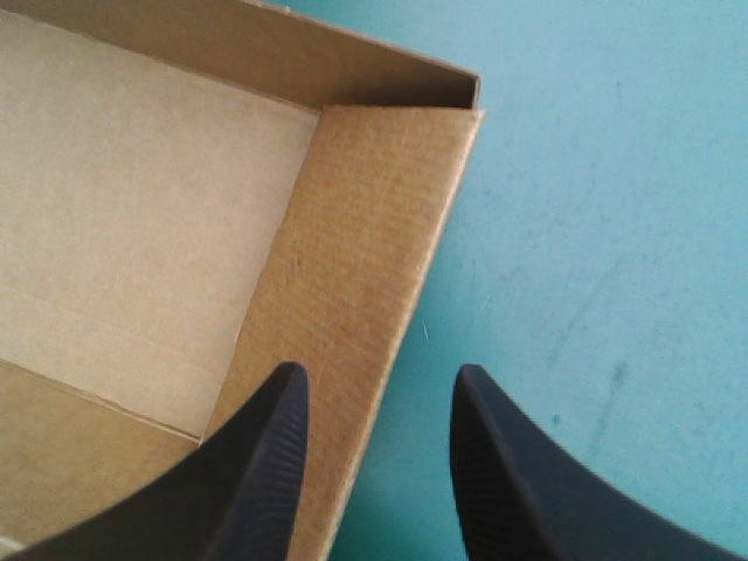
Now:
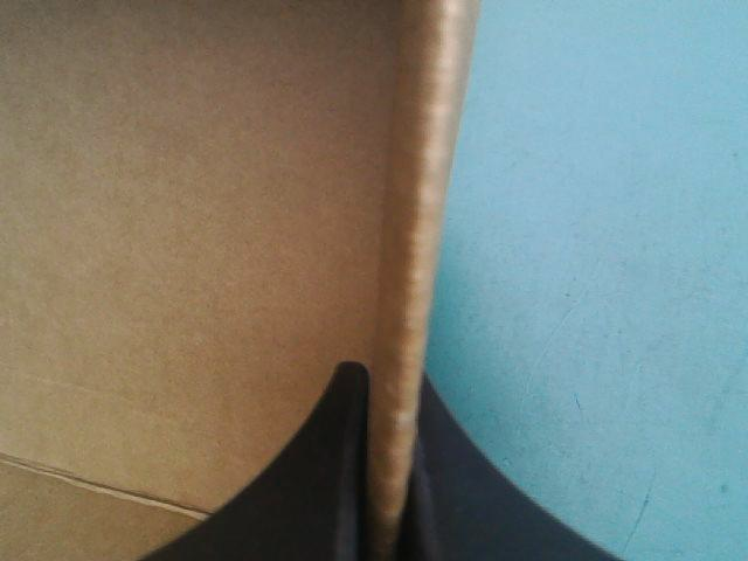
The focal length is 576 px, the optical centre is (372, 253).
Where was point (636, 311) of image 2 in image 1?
[473, 239]
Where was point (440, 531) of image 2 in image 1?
on the gripper
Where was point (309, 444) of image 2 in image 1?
on the gripper
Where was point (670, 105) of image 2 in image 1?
[530, 18]
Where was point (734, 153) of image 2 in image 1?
[590, 75]
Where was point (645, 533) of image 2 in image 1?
hidden
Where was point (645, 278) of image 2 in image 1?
[486, 205]
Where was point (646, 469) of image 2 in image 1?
hidden
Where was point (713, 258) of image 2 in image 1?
[555, 187]
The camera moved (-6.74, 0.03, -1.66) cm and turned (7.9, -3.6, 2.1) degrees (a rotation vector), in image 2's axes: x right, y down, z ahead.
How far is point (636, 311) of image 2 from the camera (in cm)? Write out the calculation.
In image 1: (473, 239)
Lens distortion: small
Without the rotation = (473, 239) rotated by (-7.9, 3.6, -2.1) degrees = (512, 315)
Disparity in x = 512 - 636 = -124 px
Pixels from centre = 512 - 372 = 140 px
Depth = (focal length × move right - pixels from centre × move ahead) / disparity = (576 × (-6.74) - 140 × (-1.66)) / (-124) = (-3882.24 - (-232.4)) / (-124) = -3649.84 / (-124) = 29.4 cm
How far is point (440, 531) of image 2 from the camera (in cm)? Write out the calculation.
In image 1: it moves with the camera, so can't triangulate
Estimated depth ≈ 6.4 cm
